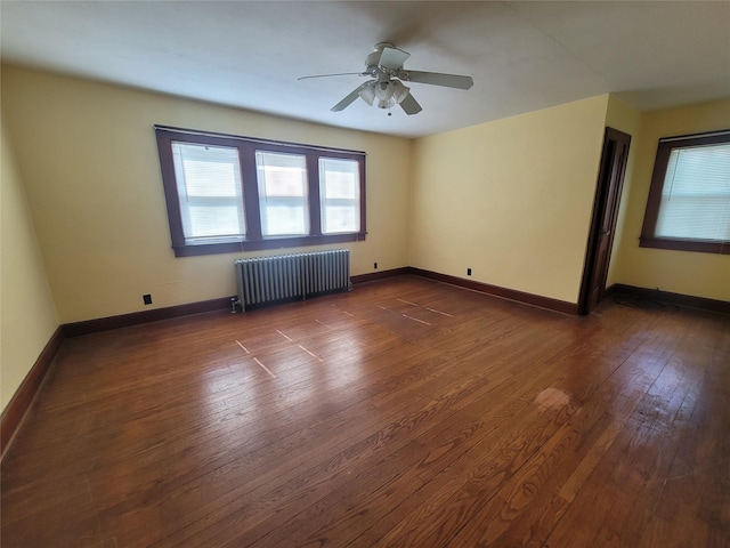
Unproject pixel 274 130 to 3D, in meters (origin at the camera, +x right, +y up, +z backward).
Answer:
(-1.22, 1.92, -3.92)

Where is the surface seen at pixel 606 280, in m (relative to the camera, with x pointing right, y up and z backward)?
(3.42, -0.09, -4.14)

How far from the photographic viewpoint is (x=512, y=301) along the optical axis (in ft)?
13.9

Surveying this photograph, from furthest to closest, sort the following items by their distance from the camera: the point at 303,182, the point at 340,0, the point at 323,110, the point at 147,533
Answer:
the point at 303,182 > the point at 323,110 > the point at 340,0 > the point at 147,533

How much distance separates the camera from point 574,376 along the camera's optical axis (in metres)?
2.42

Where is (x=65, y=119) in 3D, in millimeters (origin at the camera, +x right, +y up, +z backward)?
(-2857, 1475, -2787)

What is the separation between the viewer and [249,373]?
2.47 m

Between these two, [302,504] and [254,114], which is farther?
[254,114]

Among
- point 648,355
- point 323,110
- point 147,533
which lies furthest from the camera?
point 323,110

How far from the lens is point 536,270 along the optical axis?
3996mm

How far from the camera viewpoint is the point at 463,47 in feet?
7.20

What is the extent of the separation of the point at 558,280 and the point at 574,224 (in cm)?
72

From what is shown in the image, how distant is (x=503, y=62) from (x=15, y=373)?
431 centimetres

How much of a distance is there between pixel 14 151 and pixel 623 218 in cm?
704

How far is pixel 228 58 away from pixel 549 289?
4336mm

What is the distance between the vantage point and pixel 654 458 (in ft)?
5.35

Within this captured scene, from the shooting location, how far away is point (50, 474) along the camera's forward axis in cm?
155

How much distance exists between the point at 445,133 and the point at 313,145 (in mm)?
2189

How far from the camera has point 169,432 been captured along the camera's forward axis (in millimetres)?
1846

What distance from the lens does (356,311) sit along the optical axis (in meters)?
3.94

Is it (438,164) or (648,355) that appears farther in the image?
(438,164)

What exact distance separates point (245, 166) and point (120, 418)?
2.96m

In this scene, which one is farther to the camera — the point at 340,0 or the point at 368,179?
the point at 368,179
